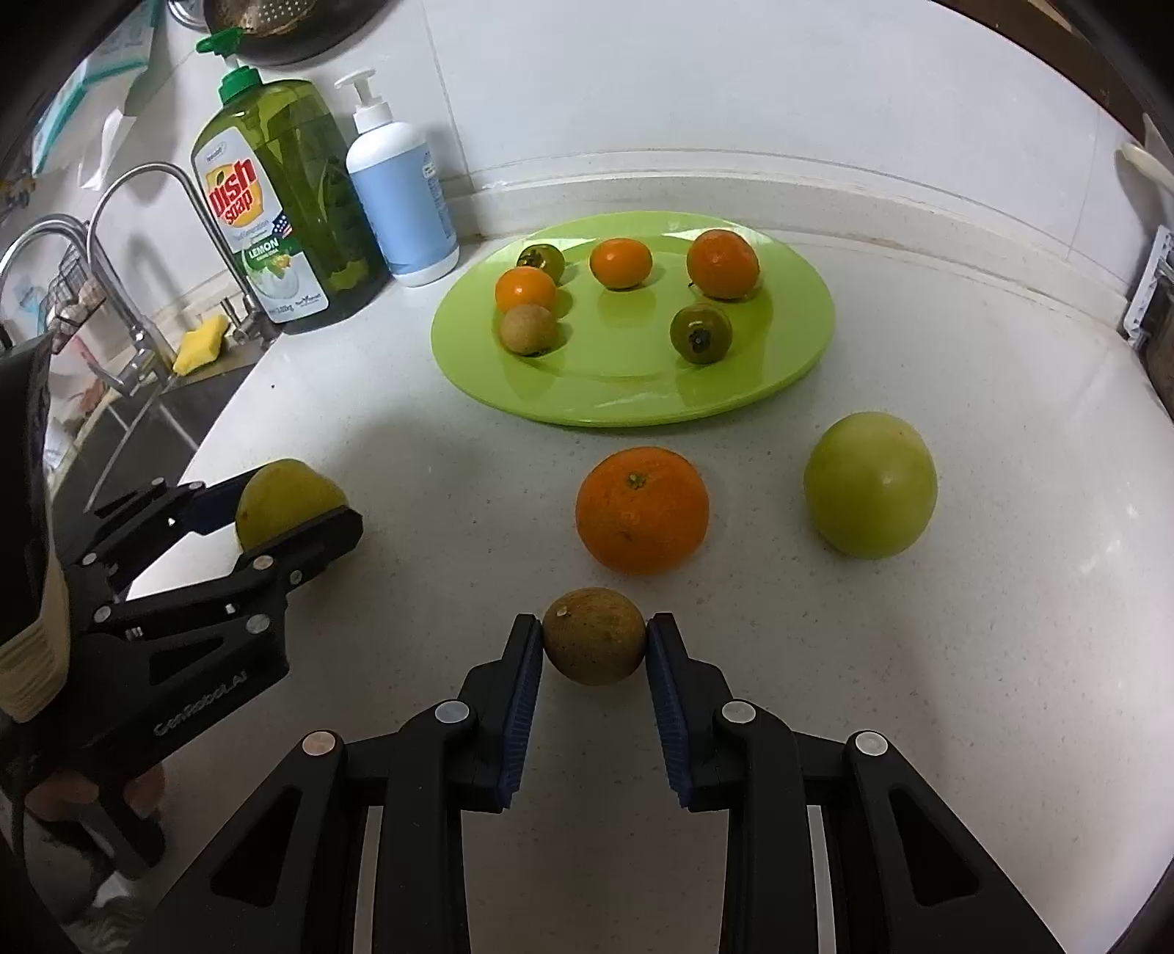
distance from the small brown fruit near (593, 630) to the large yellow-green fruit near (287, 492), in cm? 12.1 centimetres.
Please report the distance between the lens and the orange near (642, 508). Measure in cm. 12.9 centimetres.
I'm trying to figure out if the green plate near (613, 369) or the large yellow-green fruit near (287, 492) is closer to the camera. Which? The large yellow-green fruit.
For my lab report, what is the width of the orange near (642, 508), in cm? 4.1 centimetres.
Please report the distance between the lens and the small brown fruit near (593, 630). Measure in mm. 109 millimetres.
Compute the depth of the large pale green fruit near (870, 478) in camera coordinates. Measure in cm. 11.8 centimetres.
